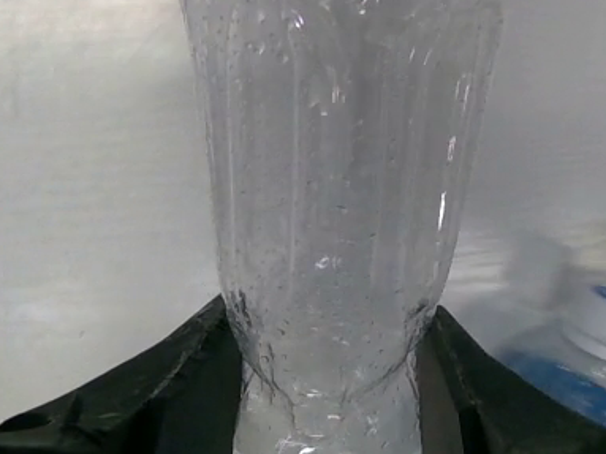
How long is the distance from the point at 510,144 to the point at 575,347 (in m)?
0.083

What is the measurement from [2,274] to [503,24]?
0.660 feet

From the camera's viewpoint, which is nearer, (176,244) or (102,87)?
(102,87)

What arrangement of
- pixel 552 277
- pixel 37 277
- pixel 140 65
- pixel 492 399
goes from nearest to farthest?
pixel 492 399 < pixel 140 65 < pixel 37 277 < pixel 552 277

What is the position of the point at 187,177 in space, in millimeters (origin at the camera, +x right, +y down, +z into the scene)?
(-41, -17, 226)

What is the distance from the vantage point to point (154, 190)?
0.745ft

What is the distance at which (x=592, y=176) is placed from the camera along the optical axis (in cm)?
24.2

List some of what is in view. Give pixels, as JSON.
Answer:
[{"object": "bottle", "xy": [342, 141]}]

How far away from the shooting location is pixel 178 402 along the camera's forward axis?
85mm

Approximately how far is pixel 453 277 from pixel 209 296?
0.321 feet

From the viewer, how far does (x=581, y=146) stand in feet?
0.777

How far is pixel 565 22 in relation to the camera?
22.0cm

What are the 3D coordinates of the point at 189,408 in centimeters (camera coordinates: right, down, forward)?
(-1.5, 2.4, 8.2)

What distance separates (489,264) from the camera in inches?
9.86

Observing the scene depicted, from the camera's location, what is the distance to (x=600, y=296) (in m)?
0.227

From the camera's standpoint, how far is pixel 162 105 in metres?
0.217

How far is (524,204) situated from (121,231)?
0.508 feet

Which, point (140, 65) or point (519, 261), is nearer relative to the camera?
point (140, 65)
